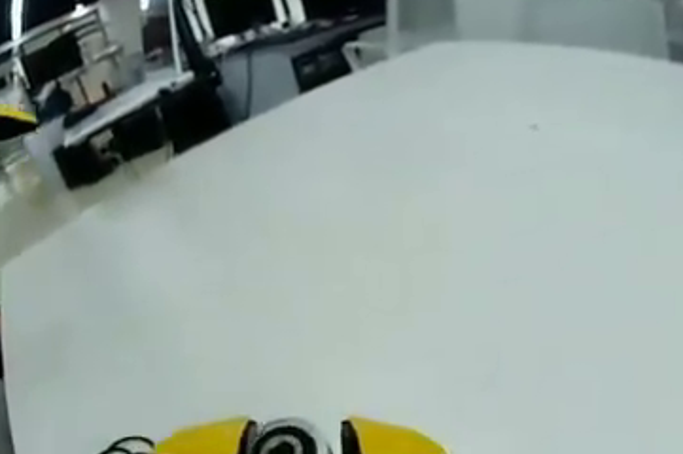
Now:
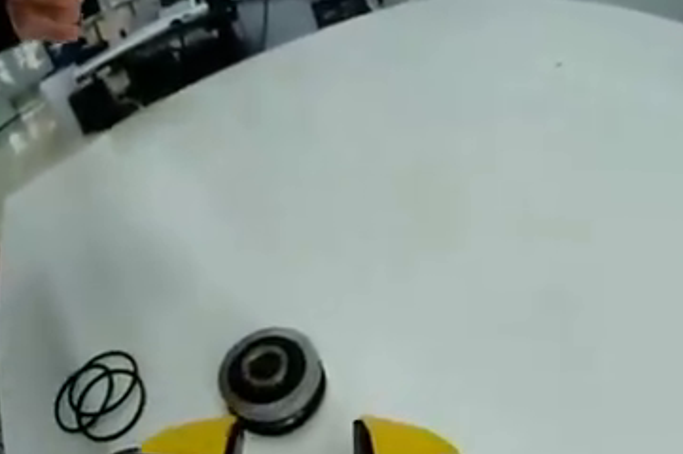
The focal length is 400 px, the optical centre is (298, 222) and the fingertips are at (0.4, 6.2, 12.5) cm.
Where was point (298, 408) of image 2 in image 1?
out of view
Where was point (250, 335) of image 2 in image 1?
[266, 425]
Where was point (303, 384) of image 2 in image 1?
out of view
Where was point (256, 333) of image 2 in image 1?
[271, 423]
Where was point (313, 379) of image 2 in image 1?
out of view
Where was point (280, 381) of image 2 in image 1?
out of view
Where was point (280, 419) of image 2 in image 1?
out of view
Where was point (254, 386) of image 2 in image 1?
out of view
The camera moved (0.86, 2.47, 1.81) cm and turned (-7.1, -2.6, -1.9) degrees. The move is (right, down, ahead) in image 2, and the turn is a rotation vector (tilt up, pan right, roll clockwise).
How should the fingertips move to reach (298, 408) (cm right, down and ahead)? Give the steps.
Same point in image 1: out of view, so can't triangulate
Estimated depth ≈ 13.6 cm
Right of the camera ≈ 0.0 cm
Down from the camera ≈ 6.8 cm
From the fingertips = (right, down, depth) - fingertips = (0.0, 6.8, 13.6) - (0.4, 6.2, 12.5) = (-0.4, 0.6, 1.1) cm
Between the fingers? maybe
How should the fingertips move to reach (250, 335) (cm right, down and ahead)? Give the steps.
Same point in image 1: (266, 425)
Lens distortion: too large to triangulate
Estimated depth ≈ 16.2 cm
Right of the camera = (x - centre x) * depth / focal length = (250 - 298) * 16.2 / 400 = -1.9 cm
Down from the camera = (y - centre y) * depth / focal length = (335 - 222) * 16.2 / 400 = 4.6 cm
From the fingertips = (right, down, depth) - fingertips = (-1.9, 4.6, 16.2) - (0.4, 6.2, 12.5) = (-2.3, -1.6, 3.7) cm
Between the fingers? no
